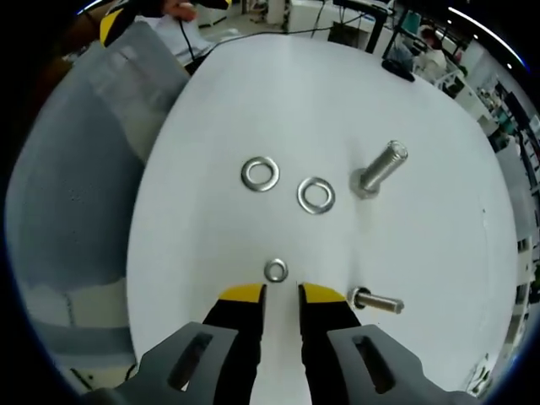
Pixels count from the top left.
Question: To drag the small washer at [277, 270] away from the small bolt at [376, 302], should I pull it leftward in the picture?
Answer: yes

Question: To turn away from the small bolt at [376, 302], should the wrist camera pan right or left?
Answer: left

